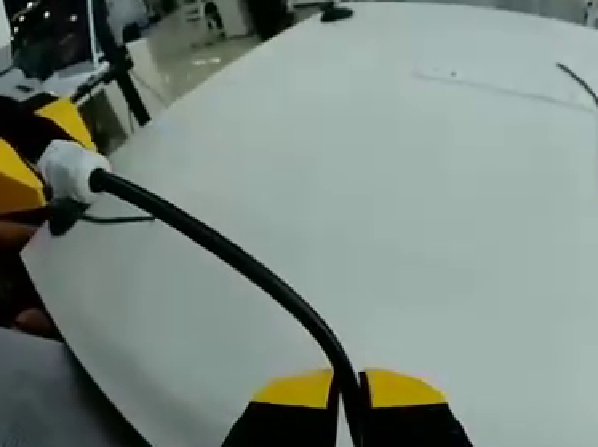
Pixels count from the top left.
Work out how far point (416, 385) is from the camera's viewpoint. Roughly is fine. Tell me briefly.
The distance from the camera to point (416, 385) is 88 mm.
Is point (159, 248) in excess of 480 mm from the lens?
No.
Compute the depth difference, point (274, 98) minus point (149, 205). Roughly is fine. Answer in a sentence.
The camera's distance to point (274, 98) is greater than its distance to point (149, 205) by 429 mm.
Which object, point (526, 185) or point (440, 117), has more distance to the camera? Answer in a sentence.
Between point (526, 185) and point (440, 117), the object deeper in the scene is point (440, 117).
